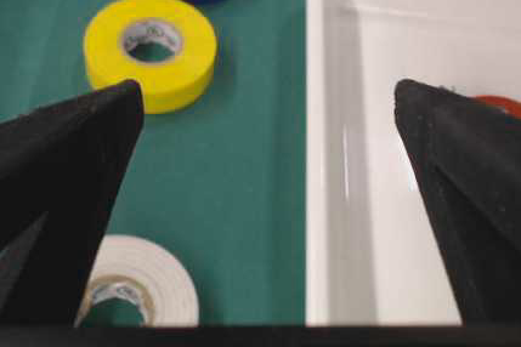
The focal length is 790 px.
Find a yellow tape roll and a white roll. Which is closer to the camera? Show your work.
Yellow tape roll: pixel (130, 22), depth ~ 44.3 cm
White roll: pixel (134, 271), depth ~ 35.4 cm
Compare the depths: 35.4 < 44.3
Closer to the camera: white roll
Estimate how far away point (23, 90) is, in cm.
42.6
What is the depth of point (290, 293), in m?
0.376
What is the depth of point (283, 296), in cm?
37.5
